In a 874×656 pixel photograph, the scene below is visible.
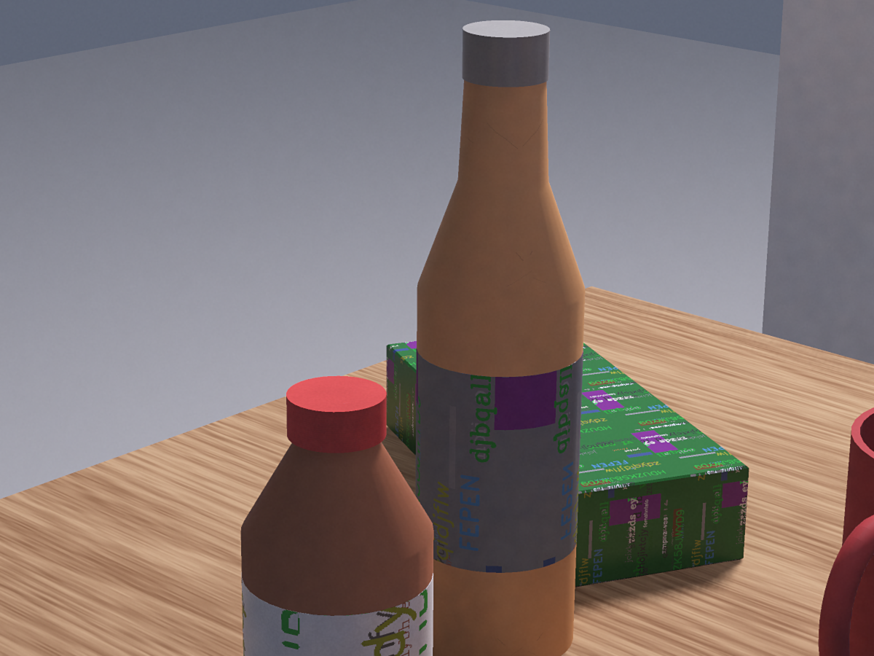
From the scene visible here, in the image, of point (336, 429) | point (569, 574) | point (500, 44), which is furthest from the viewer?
point (569, 574)

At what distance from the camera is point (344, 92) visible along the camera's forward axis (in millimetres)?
5554

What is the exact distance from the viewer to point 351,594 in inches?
24.35

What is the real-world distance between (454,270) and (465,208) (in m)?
0.022

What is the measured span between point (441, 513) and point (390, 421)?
231 millimetres

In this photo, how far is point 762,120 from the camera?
5306mm

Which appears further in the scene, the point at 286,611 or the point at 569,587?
the point at 569,587

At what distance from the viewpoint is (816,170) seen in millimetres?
1310

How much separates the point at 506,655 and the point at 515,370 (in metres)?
0.111

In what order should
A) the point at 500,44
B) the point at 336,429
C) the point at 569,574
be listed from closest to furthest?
the point at 336,429, the point at 500,44, the point at 569,574

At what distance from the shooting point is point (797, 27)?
4.245 ft

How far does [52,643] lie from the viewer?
785mm

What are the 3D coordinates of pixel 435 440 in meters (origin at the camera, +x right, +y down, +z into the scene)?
(-0.001, 0.040, 0.749)

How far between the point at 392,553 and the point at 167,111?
480.0cm

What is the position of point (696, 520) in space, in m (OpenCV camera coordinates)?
(0.104, 0.077, 0.844)

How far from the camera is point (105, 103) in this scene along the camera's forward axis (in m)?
5.418

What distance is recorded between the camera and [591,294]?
1181mm

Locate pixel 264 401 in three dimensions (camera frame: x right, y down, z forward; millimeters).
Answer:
(-282, 121, 3436)

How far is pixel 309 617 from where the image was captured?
2.038 ft

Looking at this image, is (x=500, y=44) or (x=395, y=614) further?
(x=500, y=44)

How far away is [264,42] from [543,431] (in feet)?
18.099

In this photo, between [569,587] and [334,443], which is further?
[569,587]

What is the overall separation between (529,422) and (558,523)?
4.5cm
